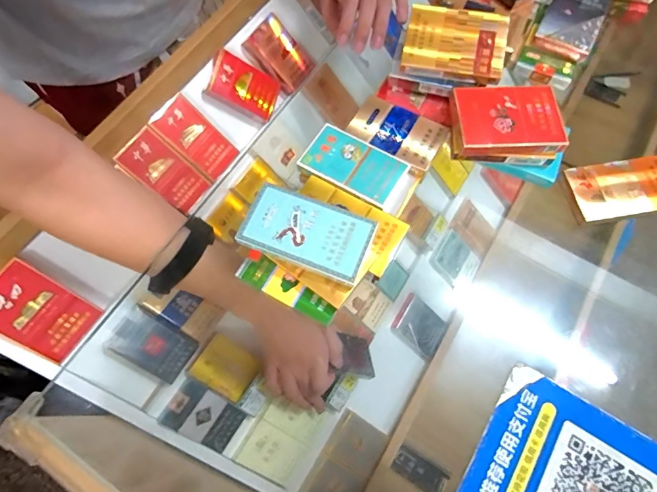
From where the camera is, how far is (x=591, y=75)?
0.923m

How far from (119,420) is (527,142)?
0.506m

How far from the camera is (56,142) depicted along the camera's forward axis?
1.064 ft

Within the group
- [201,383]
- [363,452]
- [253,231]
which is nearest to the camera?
[253,231]

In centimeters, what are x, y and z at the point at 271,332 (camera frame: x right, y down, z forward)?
(-6.4, 9.7, 45.2)

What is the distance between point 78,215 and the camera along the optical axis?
1.103 feet

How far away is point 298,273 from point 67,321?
0.280 m

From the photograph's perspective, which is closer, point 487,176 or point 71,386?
point 71,386

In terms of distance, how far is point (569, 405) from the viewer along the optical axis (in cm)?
31.2

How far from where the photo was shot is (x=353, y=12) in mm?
447

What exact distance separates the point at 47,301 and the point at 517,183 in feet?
2.333

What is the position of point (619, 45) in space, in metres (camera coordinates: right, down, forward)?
(0.743, -0.513, 1.032)

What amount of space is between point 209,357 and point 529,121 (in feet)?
1.396

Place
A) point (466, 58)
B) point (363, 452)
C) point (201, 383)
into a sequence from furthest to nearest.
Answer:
point (363, 452)
point (201, 383)
point (466, 58)

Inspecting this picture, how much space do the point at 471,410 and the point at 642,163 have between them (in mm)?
500

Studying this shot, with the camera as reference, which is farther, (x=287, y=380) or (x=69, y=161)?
(x=287, y=380)

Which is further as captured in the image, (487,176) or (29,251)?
(487,176)

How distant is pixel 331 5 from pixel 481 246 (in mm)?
449

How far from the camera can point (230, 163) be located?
0.519 meters

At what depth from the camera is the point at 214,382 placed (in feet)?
1.609

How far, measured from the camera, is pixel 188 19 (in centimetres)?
49.1

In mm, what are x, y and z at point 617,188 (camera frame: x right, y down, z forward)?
(266, -53, 372)

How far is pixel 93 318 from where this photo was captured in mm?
438
